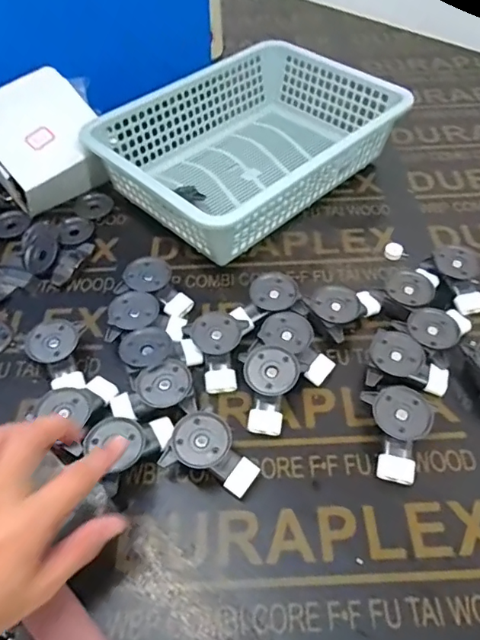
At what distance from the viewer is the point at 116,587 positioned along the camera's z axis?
328mm

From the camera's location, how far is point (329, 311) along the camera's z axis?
43.8 cm

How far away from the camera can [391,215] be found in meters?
0.553

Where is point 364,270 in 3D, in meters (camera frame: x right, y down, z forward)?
(0.125, -0.049, 0.498)

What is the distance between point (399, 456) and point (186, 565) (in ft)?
0.555

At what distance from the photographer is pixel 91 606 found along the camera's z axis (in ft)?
1.054

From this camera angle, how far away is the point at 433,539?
0.341 metres

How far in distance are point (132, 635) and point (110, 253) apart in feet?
1.148

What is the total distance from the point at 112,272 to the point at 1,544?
296 mm

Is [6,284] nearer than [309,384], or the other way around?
[309,384]

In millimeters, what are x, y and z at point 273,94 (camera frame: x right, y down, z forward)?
(45, -308, 680)

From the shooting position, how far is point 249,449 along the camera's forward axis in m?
0.383

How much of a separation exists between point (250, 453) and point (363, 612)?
5.00 inches

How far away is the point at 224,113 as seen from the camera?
643 millimetres

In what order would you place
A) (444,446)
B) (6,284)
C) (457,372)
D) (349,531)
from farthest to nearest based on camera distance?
(6,284)
(457,372)
(444,446)
(349,531)

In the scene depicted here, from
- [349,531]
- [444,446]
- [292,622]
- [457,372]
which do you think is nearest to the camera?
[292,622]

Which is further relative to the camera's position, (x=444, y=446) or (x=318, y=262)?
(x=318, y=262)

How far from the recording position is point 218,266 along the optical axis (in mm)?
511

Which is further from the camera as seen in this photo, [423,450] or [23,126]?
[23,126]

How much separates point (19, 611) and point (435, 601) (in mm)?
252

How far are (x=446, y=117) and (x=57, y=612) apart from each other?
0.700 meters

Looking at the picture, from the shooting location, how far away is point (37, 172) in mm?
520

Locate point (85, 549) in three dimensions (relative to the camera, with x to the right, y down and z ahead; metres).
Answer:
(-0.091, 0.136, 0.295)
